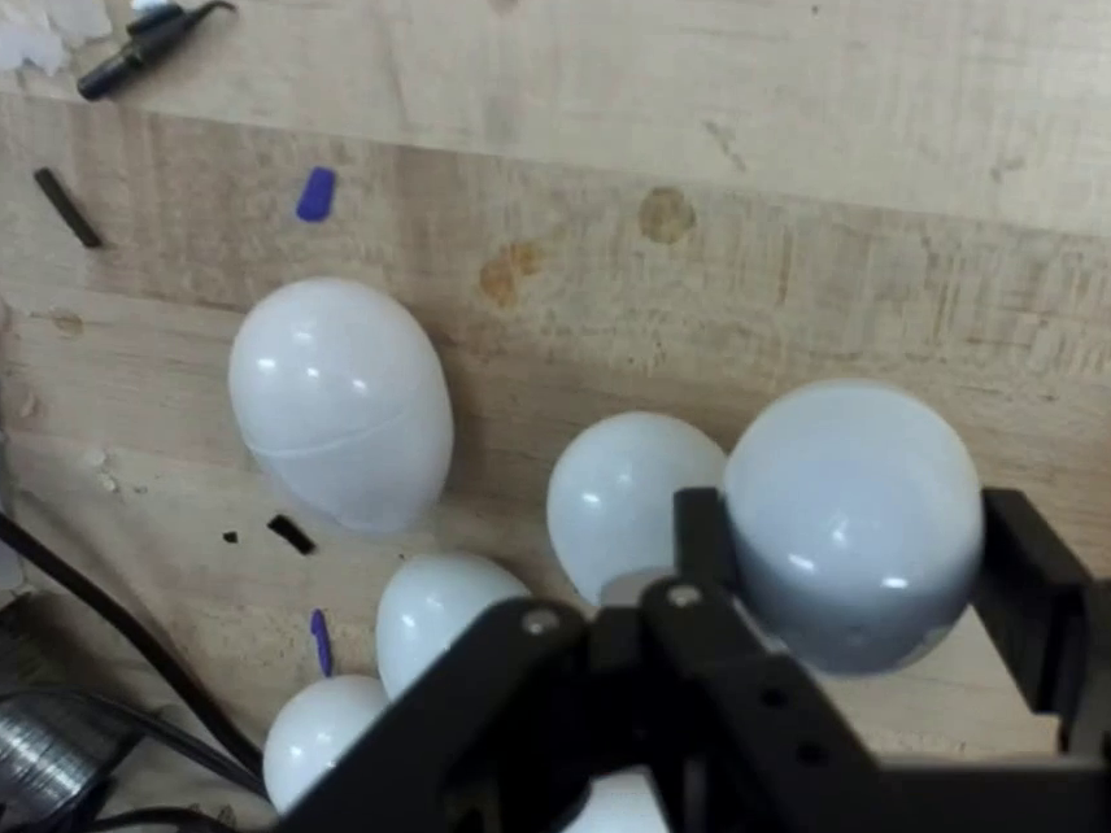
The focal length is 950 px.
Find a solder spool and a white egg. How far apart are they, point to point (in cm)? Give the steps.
Solder spool: at (18, 718), depth ≈ 27.0 cm
White egg: at (862, 522), depth ≈ 14.5 cm
Difference across the image ≈ 22.5 cm
Depth difference = 27.0 - 14.5 = 12.5 cm
Straight-line distance = √(difference across the image² + depth difference²) = √(22.5² + 12.5²) = 25.7 cm
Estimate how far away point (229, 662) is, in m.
0.299
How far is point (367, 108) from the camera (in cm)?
21.1
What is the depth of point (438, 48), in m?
0.202
